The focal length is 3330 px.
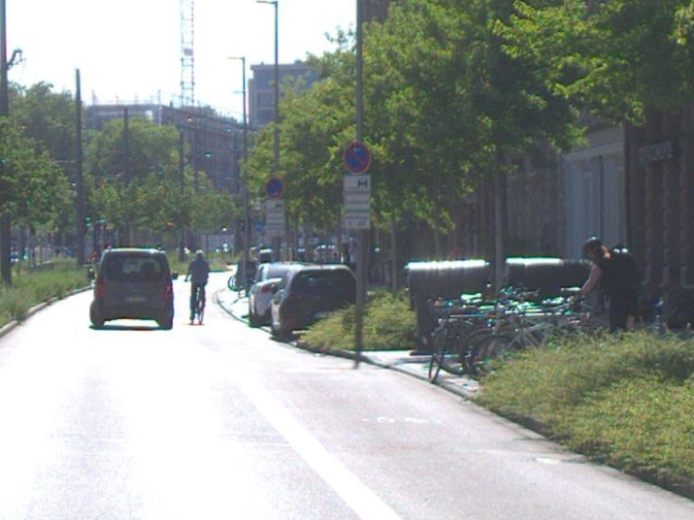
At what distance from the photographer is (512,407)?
35613 mm

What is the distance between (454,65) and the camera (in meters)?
57.2

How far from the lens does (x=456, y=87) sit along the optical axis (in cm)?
5700

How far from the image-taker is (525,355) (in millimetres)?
39461

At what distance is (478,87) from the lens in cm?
5703

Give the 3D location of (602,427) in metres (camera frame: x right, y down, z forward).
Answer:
(2.19, 1.43, 28.77)

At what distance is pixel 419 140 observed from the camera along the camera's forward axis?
65814 millimetres

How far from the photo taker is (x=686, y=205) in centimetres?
6844

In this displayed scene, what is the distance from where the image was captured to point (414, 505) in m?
22.0

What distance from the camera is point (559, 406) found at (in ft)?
107
